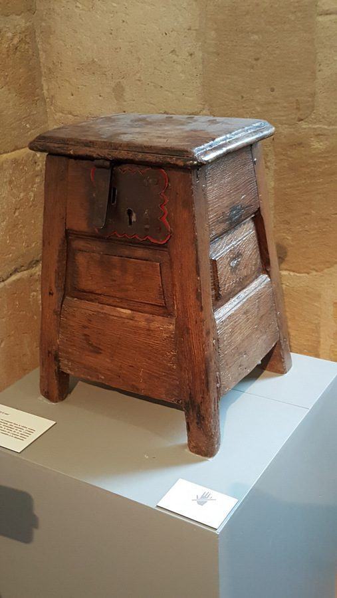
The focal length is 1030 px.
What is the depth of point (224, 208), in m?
1.776
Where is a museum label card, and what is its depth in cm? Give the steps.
Position in the image: (197, 503)
Edge pixels: (163, 496), (230, 510)
Size in pixels = √((230 − 163)² + (510 − 496)²) = 68 px
Physical size ≈ 11.5 cm
Distance = focal length × physical size / size in pixels = 1030 × 11.5 / 68 = 174.2 cm
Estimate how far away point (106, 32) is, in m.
2.169
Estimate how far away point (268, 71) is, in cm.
202.5
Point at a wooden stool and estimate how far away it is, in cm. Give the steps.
Position in the image: (159, 260)
Edge pixels: (138, 114), (194, 452)
Size in pixels = √((194 − 138)² + (452 − 114)²) = 343 px
Physical size ≈ 60.2 cm
Distance = focal length × physical size / size in pixels = 1030 × 60.2 / 343 = 180.8 cm
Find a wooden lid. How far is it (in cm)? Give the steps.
Position in the image: (153, 137)
Edge pixels: (29, 143), (272, 131)
Size in pixels = √((272 − 29)² + (143 − 131)²) = 243 px
Physical size ≈ 41.6 cm
Distance = focal length × physical size / size in pixels = 1030 × 41.6 / 243 = 176.3 cm
